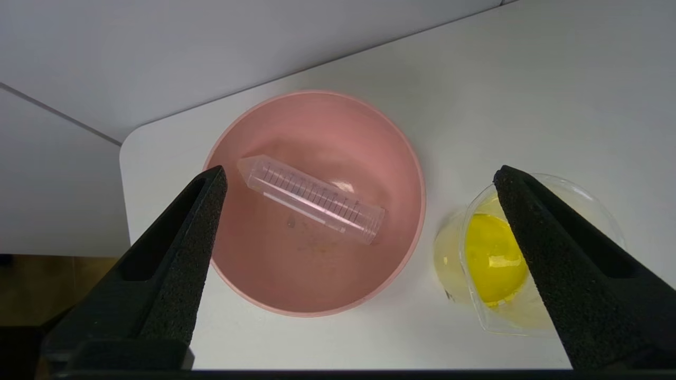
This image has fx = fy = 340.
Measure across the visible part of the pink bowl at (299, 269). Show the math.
Physical size ≈ 15.1 cm
Edges: (308, 90), (324, 315)
Size in pixels = √((324 - 308)² + (315 - 90)²) = 226 px
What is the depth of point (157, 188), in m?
0.321
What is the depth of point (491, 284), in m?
0.266
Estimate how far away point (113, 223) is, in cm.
59.7
